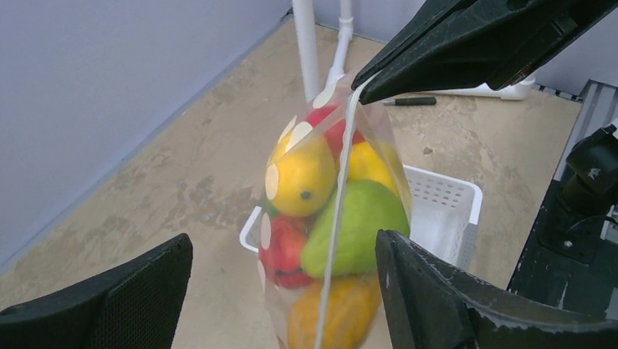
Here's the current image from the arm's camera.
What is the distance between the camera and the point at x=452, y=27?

approximately 16.0 centimeters

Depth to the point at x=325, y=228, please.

approximately 20.1 centimeters

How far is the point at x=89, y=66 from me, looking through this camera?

approximately 63.5 centimeters

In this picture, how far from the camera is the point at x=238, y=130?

approximately 74.9 centimeters

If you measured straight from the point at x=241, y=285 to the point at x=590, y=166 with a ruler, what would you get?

approximately 51.2 centimeters

